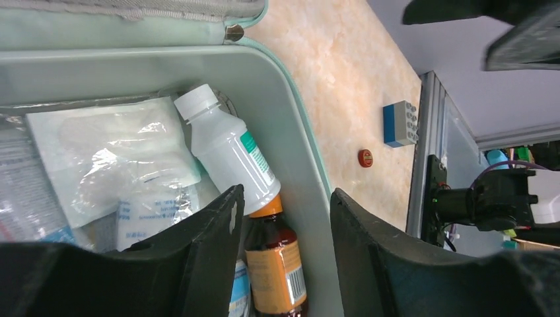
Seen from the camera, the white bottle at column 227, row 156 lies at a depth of 20.7 centimetres.
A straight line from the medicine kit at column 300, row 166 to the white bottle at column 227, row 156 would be 5.7 centimetres long.
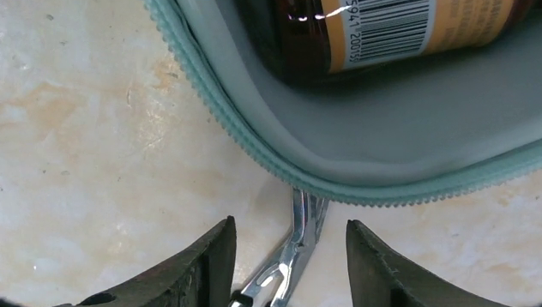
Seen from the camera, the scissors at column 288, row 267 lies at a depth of 18.6 centimetres.
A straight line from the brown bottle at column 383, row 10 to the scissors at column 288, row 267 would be 13.6 centimetres long.
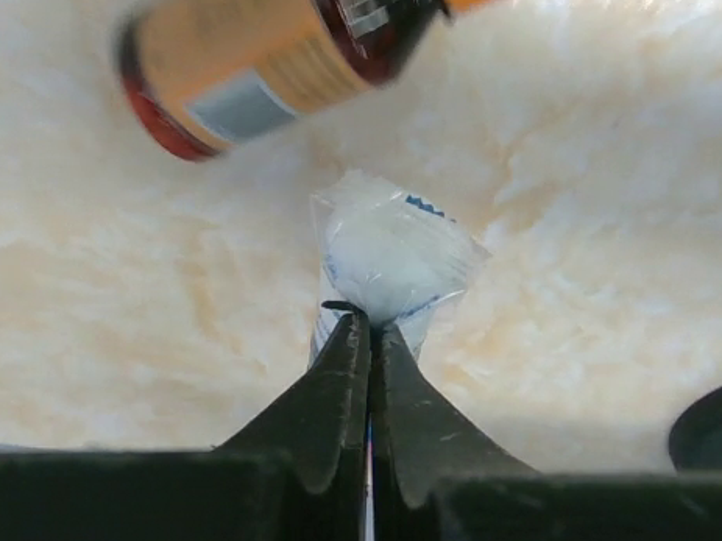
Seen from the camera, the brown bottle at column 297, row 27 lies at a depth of 15.2 centimetres.
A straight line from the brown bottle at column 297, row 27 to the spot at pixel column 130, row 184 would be 12.2 centimetres long.
